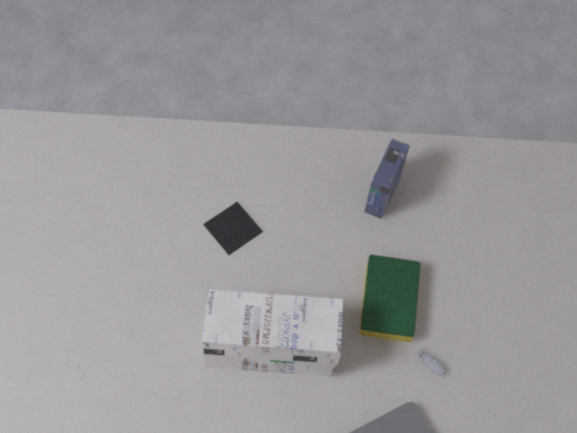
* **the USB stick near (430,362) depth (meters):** 1.20
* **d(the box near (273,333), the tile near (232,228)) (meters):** 0.21
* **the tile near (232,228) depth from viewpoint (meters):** 1.28
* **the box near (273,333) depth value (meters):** 1.12
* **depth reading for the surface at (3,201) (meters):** 1.29
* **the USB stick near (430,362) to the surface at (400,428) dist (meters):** 0.10
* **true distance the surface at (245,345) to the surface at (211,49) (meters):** 1.28
